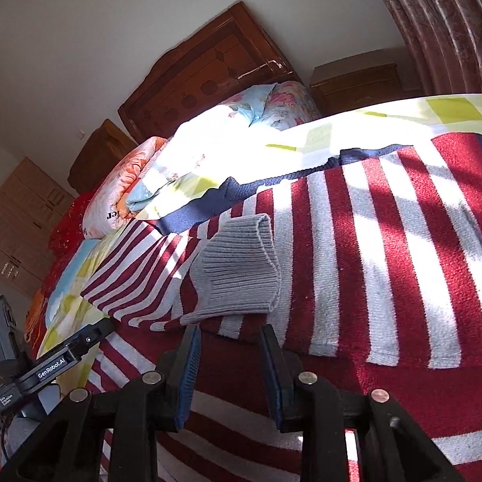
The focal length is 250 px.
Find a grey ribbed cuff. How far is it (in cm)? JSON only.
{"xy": [234, 270], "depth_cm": 16.7}
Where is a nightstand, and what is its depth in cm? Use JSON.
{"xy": [357, 83], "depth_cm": 78.1}
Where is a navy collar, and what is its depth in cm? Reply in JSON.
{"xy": [194, 211], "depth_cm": 31.0}
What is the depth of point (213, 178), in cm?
33.8
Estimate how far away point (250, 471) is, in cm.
9.8
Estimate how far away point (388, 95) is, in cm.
74.7
